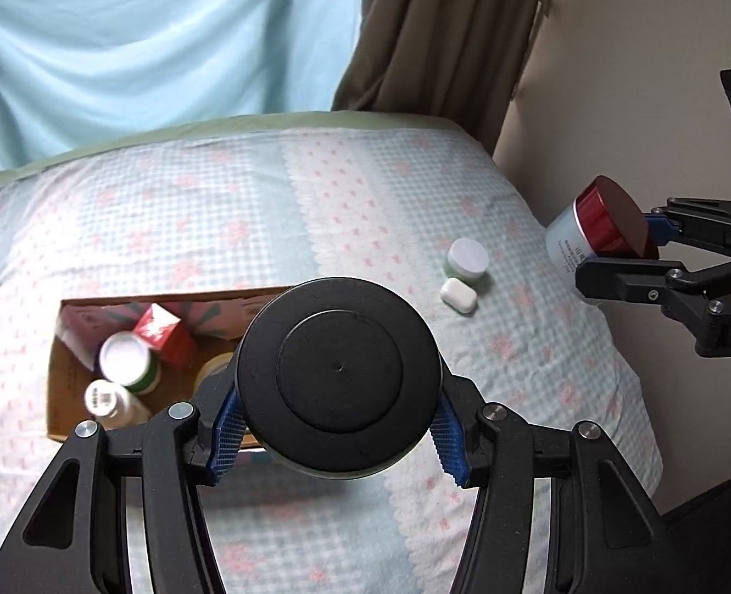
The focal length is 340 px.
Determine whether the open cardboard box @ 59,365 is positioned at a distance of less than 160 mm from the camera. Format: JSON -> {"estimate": false}
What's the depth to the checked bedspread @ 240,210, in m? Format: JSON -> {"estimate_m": 0.52}
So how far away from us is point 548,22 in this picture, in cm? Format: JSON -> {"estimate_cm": 56}
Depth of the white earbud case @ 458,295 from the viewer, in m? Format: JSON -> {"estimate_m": 0.50}
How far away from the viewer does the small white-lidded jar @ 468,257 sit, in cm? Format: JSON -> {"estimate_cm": 51}
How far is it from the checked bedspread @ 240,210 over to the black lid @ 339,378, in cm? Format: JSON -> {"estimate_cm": 52}
